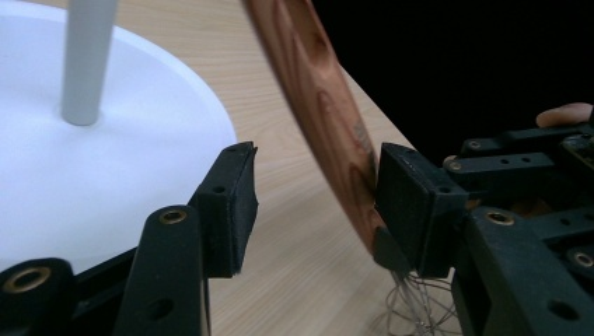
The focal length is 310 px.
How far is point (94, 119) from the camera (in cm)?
18.4
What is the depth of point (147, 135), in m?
0.204
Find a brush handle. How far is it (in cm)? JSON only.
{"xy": [285, 21], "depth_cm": 10.4}
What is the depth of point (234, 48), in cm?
35.0
